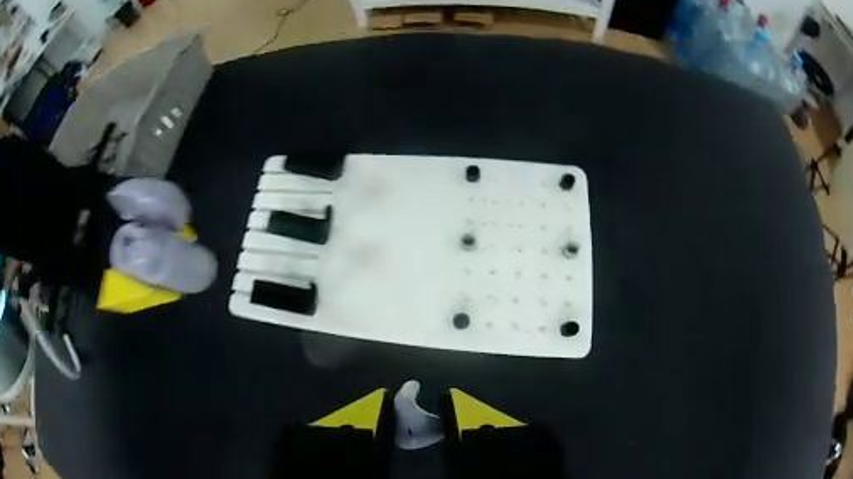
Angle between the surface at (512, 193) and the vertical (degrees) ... 90°
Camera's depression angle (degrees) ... 69°
